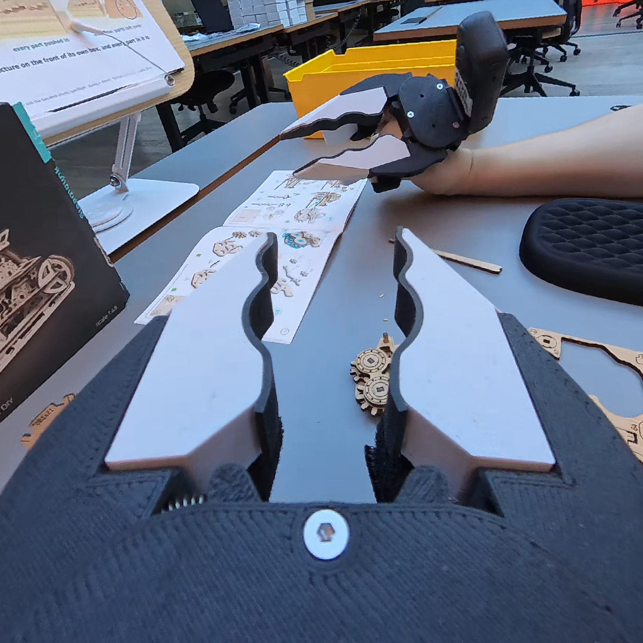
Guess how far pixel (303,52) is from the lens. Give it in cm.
Looks like 363.7 centimeters.
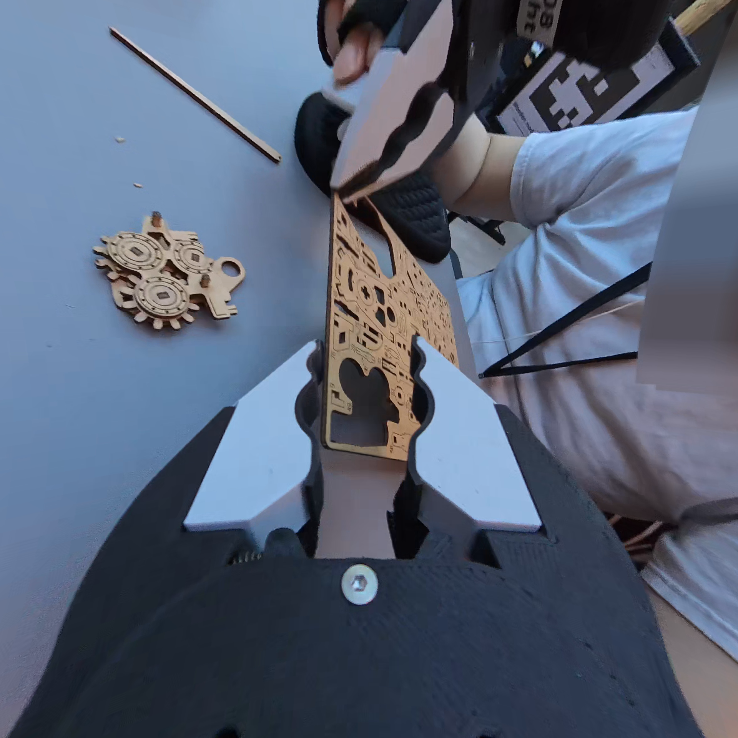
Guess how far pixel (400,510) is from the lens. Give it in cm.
Looks like 19.1 centimeters.
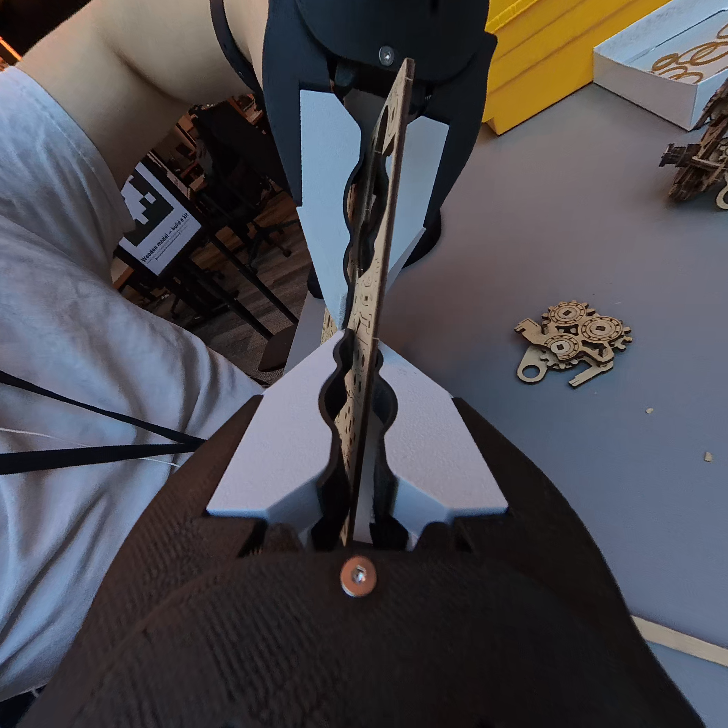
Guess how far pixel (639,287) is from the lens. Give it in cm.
Looks like 19.5 centimeters.
